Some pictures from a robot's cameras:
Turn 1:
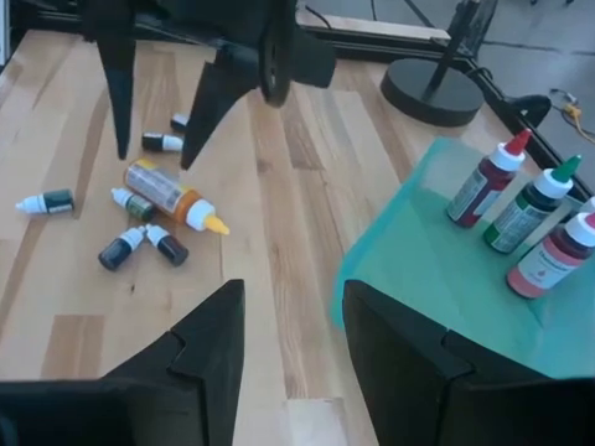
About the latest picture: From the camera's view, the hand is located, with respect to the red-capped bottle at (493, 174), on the left.
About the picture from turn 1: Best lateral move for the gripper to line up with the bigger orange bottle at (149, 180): left.
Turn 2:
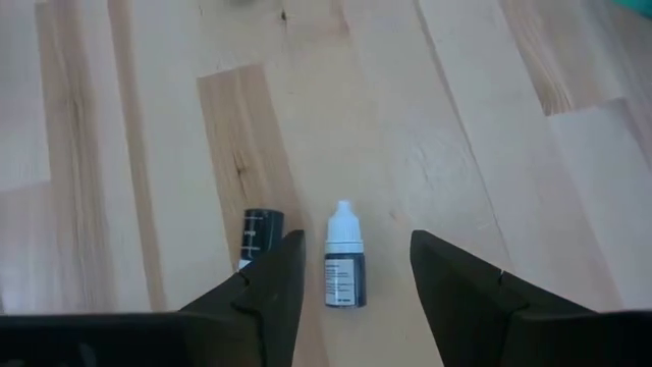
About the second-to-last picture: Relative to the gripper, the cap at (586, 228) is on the right.
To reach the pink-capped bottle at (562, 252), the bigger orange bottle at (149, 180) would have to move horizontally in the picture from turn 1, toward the right.
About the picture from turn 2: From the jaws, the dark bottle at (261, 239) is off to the left as seen in the photo.
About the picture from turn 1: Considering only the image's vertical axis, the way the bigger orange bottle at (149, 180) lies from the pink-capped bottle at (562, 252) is up.
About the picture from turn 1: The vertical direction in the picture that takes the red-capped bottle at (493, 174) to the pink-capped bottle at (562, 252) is down.
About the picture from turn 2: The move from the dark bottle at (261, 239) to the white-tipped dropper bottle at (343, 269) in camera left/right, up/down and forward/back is 0.04 m to the right, 0.01 m down and 0.01 m back.
